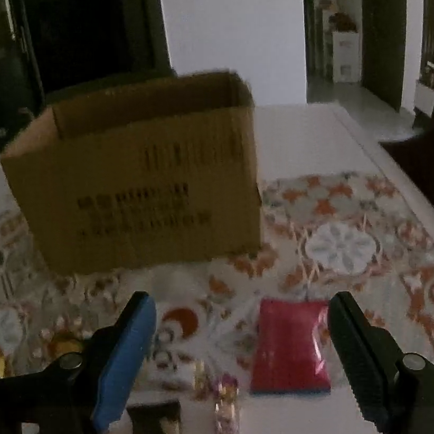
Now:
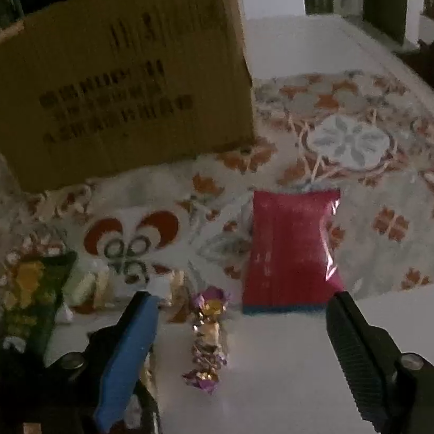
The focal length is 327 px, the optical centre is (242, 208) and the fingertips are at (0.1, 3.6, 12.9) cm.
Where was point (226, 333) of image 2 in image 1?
[238, 409]
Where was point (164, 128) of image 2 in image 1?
[185, 235]
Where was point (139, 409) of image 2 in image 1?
out of view
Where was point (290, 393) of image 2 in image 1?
out of view
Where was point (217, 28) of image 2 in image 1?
[235, 160]
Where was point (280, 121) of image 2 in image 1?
[283, 227]
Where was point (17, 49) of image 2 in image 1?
[58, 158]
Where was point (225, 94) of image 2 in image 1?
[238, 213]
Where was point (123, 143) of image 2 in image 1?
[148, 243]
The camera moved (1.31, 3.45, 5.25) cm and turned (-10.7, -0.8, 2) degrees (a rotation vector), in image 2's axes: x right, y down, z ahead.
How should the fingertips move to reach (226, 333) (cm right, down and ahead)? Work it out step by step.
Same point in image 1: (238, 409)
Lens distortion: too large to triangulate
Depth by eye: about 16.5 cm
Right of the camera: about -0.8 cm
Down from the camera: about 6.6 cm
Offset = (right, down, depth) - fingertips = (-0.8, 6.6, 16.5) - (0.1, 3.6, 12.9) = (-0.9, 3.0, 3.6) cm
Between the fingers? no
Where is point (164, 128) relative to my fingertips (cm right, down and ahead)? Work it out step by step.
Same point in image 1: (185, 235)
Lens distortion: too large to triangulate
Depth by eye: about 24.5 cm
Right of the camera: about -6.0 cm
Down from the camera: about -6.3 cm
Offset = (right, down, depth) - fingertips = (-6.0, -6.3, 24.5) - (0.1, 3.6, 12.9) = (-6.1, -9.9, 11.6) cm
Between the fingers? no
